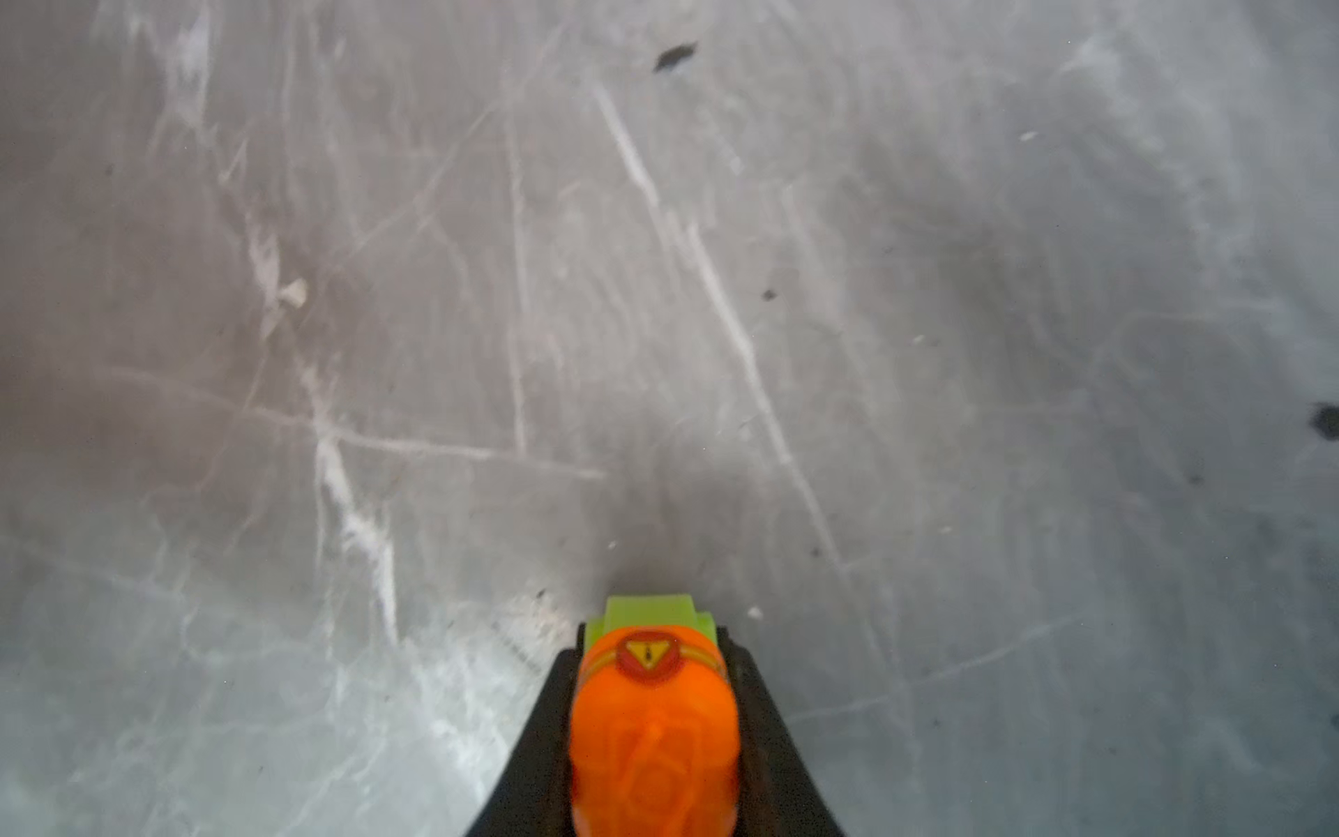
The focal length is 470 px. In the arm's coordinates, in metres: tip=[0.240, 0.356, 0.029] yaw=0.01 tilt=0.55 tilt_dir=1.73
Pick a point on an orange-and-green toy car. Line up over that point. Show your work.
Orange-and-green toy car: at (653, 724)
Spot straight below the gripper: (648, 672)
Offset right in the image ≈ 0.003 m
Offset up in the image ≈ 0.007 m, ignoring height (the point only appears below the landing spot because of the viewpoint)
Image right, in the arm's axes = (cos(yaw), sin(yaw)) = (cos(0.01), sin(0.01)) = (1.000, 0.010)
Image up, in the arm's axes = (-sin(yaw), cos(yaw)) = (-0.010, 1.000)
Move = offset right · image right + offset up · image up = 0.003 · (1.000, 0.010) + 0.007 · (-0.010, 1.000) = (0.003, 0.007) m
Target = tip + move = (0.240, 0.356) + (0.003, 0.007) = (0.243, 0.363) m
Length of the move = √(0.003² + 0.007²) = 0.008 m
Lined up already (within 0.02 m)? 0.008 < 0.02, so yes
